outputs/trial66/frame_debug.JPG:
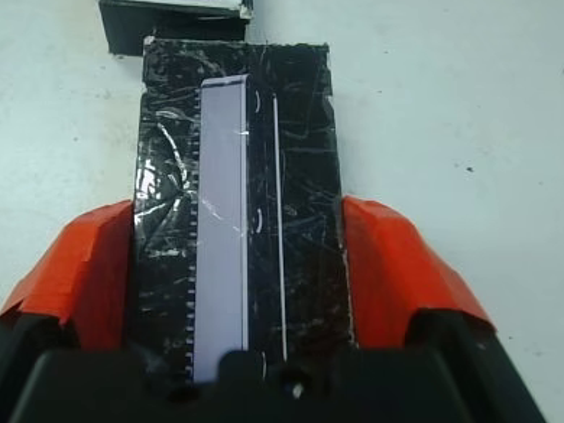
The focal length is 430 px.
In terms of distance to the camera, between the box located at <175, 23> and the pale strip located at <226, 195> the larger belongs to the box.
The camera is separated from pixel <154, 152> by 120 mm.
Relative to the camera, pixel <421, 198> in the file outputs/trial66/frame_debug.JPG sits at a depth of 159 mm.
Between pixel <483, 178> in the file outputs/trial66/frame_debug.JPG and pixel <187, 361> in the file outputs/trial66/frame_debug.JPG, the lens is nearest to pixel <187, 361> in the file outputs/trial66/frame_debug.JPG.
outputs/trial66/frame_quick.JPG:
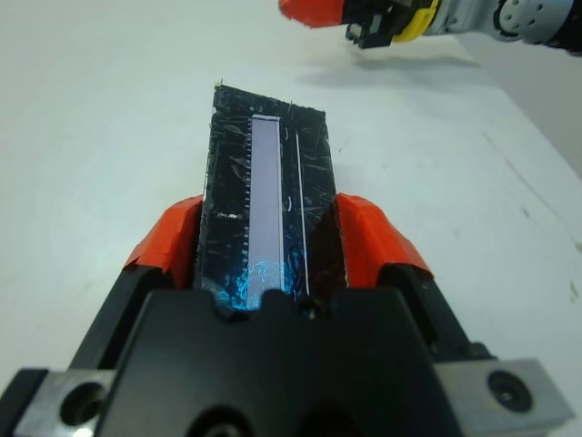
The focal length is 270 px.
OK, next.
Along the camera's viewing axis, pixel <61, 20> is 274 mm out.
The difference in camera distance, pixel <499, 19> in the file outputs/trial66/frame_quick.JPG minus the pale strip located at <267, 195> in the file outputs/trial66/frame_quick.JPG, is 127 mm.
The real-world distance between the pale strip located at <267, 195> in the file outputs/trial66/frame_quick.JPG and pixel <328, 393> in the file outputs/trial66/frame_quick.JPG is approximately 81 mm.
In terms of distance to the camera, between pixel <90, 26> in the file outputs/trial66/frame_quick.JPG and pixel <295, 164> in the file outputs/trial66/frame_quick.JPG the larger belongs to pixel <90, 26> in the file outputs/trial66/frame_quick.JPG.
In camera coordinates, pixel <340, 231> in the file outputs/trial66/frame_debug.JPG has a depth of 117 mm.
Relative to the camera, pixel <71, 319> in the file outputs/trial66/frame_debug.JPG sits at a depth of 74 mm.
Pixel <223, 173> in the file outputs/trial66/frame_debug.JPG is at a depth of 119 mm.
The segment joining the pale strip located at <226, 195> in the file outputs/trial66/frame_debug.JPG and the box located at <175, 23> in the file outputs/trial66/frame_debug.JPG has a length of 67 mm.
